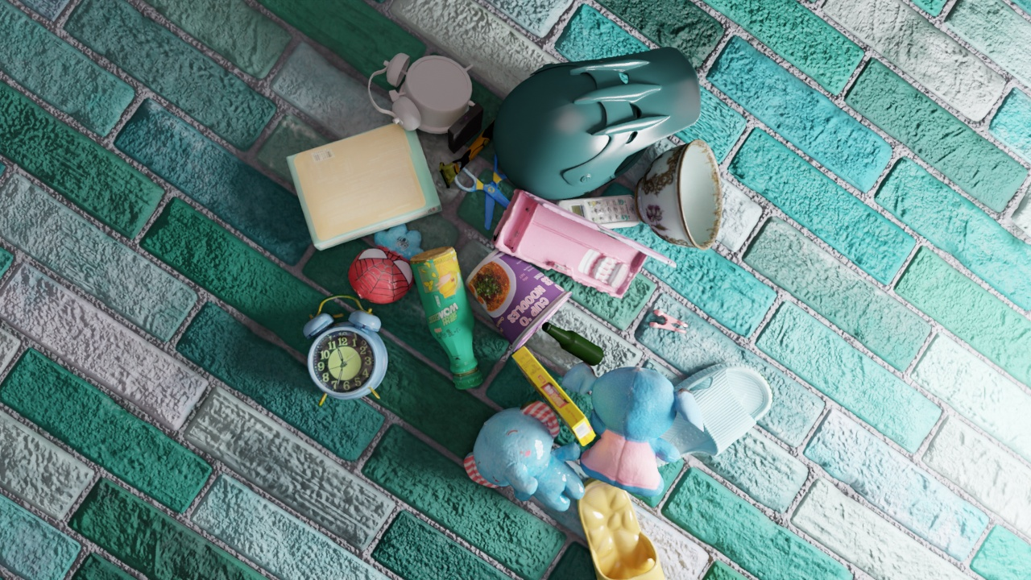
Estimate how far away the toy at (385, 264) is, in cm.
109.4
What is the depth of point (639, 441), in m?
1.03
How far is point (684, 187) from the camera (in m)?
1.05
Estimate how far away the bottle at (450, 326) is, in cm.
108.6
